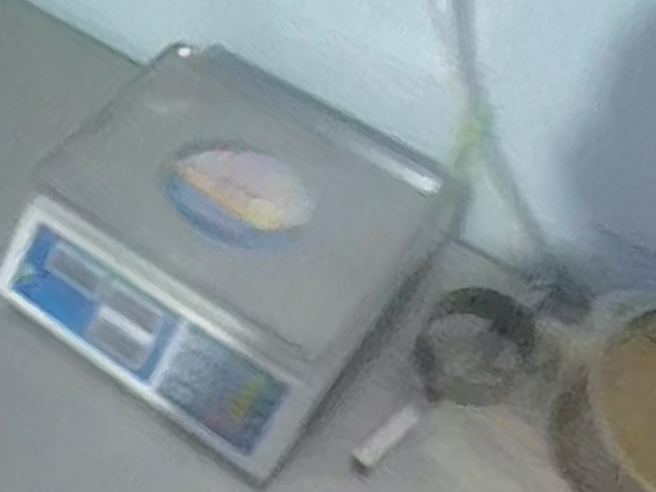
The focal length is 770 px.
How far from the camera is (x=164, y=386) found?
2.261 feet

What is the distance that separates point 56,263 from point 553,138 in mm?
472

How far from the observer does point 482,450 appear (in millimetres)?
718

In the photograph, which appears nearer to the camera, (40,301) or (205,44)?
(40,301)

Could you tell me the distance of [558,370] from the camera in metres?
0.730

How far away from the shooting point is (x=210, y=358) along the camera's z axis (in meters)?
0.676

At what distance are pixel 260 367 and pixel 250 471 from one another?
95mm

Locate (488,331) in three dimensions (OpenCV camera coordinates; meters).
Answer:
(0.153, 0.084, 0.751)

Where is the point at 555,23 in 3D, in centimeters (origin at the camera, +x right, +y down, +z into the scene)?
(17.9, -17.5, 65.0)

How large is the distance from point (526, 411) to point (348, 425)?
0.542 ft

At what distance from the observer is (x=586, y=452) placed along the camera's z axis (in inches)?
27.60

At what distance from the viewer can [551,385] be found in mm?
729

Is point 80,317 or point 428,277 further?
point 428,277

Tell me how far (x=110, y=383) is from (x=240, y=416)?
13.4cm

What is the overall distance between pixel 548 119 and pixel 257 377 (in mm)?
341

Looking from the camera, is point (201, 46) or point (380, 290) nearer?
point (380, 290)

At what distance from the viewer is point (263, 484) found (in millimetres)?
685

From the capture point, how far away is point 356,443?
0.710 m

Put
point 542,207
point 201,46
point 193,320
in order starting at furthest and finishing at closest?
point 201,46
point 542,207
point 193,320

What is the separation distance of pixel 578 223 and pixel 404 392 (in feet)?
0.739

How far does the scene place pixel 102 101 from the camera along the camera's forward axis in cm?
74.6

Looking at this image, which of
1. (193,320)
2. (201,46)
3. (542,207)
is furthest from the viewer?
(201,46)

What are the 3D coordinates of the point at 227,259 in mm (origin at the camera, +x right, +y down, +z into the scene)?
(-96, 14, 724)
